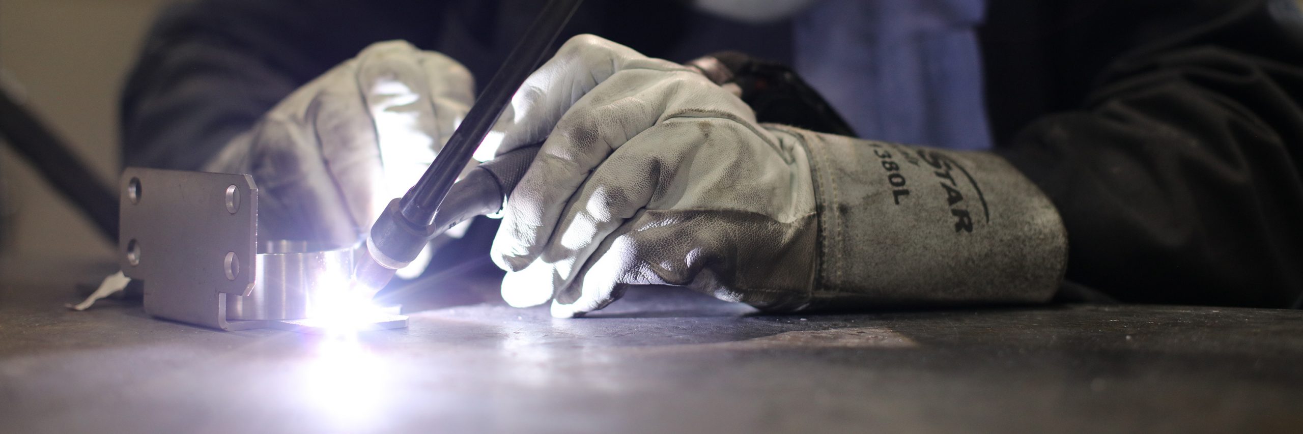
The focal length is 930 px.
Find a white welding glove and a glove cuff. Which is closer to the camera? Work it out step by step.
White welding glove: at (747, 203), depth ≈ 42.0 cm
Glove cuff: at (927, 227), depth ≈ 46.3 cm
Depths: 42.0 < 46.3
Closer: white welding glove
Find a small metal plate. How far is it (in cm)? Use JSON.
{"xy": [189, 241], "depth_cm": 43.9}
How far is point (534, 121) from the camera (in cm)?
46.3
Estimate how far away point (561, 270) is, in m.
0.45
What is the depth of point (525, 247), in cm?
44.2
